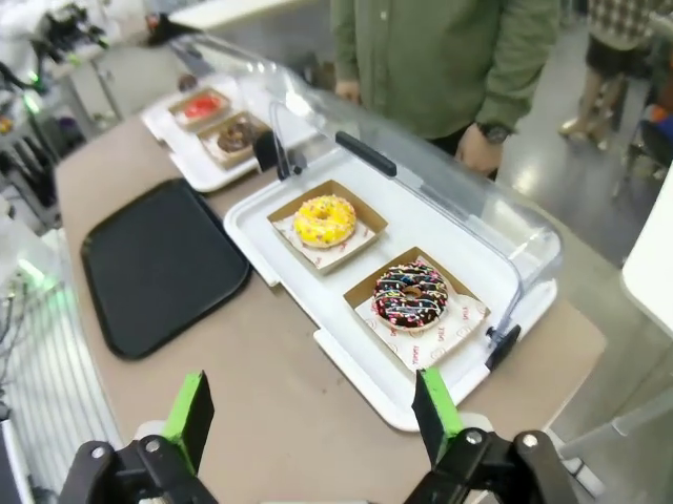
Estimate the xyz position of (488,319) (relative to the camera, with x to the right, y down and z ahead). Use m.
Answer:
(0.192, 0.068, 0.437)

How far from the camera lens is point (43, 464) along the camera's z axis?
1.671 ft

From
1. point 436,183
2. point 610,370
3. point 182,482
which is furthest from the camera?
point 610,370

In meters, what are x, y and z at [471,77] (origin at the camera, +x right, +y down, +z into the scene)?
(0.259, -0.344, 0.617)

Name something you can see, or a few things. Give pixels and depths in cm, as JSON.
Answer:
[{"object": "black tray", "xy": [159, 264], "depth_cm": 60.6}, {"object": "yellow-iced donut", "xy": [324, 221], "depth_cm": 54.6}]

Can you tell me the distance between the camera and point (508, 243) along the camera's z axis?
1.086 ft

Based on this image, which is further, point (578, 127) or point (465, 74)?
point (578, 127)

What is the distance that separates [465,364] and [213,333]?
0.351 meters

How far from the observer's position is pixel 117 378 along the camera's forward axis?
495 millimetres

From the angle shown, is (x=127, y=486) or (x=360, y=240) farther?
(x=360, y=240)

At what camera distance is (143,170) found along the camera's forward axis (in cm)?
77.4

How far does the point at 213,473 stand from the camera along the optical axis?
1.414 feet

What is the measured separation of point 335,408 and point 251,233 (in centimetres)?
30.6

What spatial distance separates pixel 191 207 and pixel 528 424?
25.01 inches

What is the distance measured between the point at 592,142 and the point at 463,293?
1742 millimetres

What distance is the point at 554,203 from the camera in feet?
4.774

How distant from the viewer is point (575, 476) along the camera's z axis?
803 millimetres

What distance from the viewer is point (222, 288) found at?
56.0 centimetres
